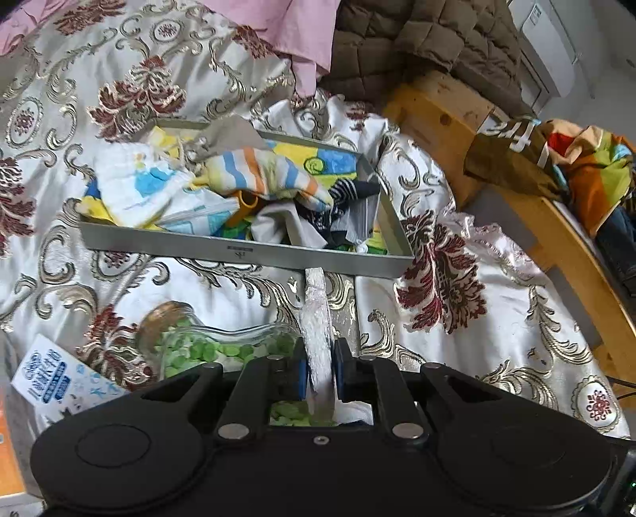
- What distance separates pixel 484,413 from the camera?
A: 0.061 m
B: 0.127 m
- A: 0.061 m
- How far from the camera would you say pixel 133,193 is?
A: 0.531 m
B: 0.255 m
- B: 0.255 m
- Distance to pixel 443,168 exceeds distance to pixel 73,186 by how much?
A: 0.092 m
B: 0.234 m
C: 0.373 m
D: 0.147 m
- B: 0.234 m
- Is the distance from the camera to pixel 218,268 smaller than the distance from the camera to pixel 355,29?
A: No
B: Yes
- B: Yes
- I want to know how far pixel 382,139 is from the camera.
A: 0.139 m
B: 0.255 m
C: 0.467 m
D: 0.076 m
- C: 0.467 m
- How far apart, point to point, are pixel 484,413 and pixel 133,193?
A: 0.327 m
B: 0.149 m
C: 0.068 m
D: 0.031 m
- A: 0.327 m
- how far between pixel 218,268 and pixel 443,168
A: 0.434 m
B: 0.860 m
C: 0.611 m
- A: 0.434 m
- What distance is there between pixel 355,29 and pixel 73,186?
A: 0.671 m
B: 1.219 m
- A: 0.671 m
